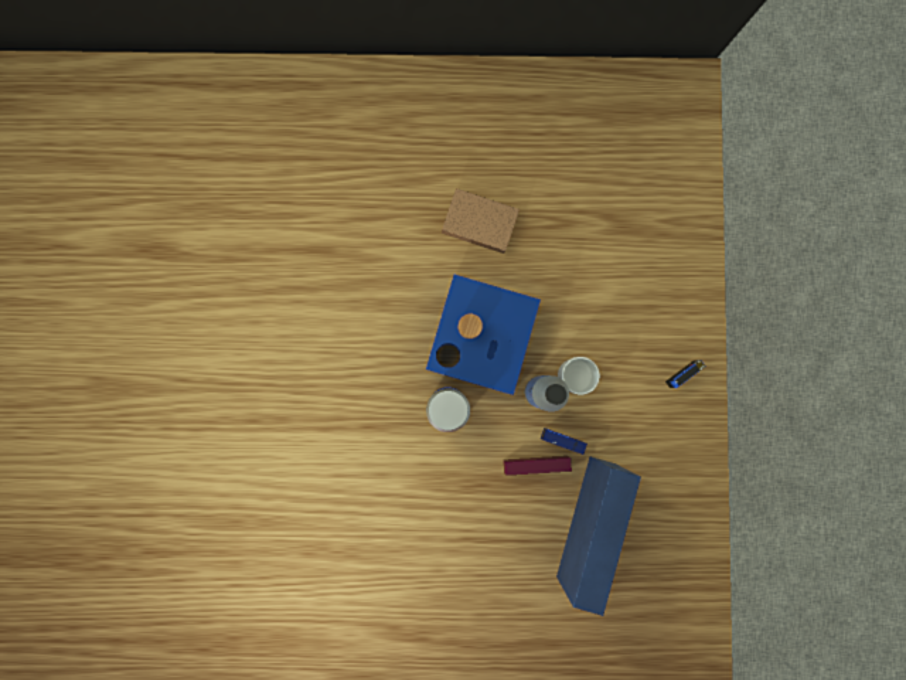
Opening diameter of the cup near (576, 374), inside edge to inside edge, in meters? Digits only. 0.06
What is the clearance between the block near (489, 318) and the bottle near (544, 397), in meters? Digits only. 0.02
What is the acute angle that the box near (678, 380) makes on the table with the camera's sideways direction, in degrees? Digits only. 36
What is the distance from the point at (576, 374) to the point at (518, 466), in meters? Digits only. 0.18
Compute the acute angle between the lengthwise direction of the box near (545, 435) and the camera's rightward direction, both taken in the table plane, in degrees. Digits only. 20
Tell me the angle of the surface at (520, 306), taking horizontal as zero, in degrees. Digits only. 0
